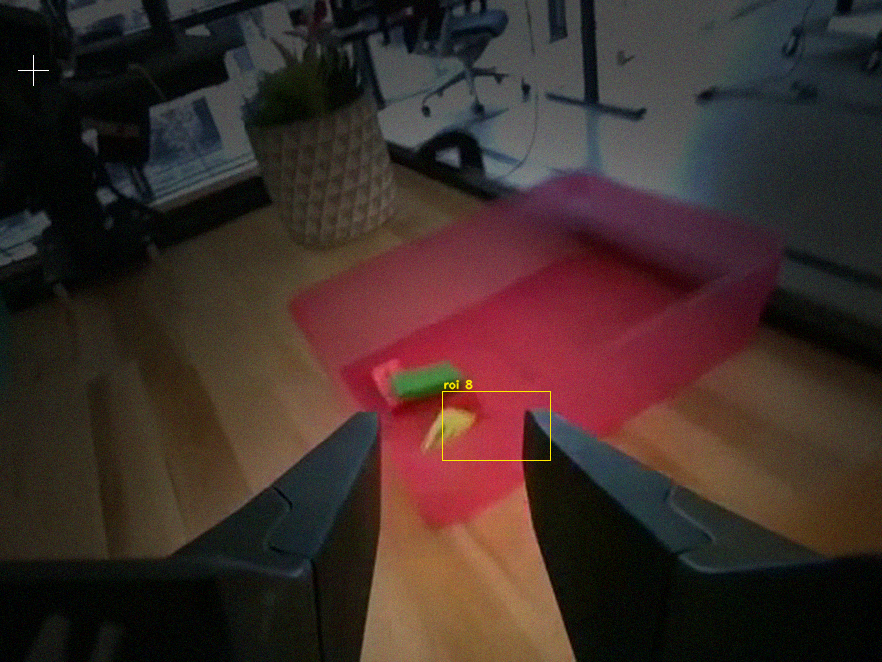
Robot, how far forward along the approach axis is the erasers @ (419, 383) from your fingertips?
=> It's 10.1 inches.
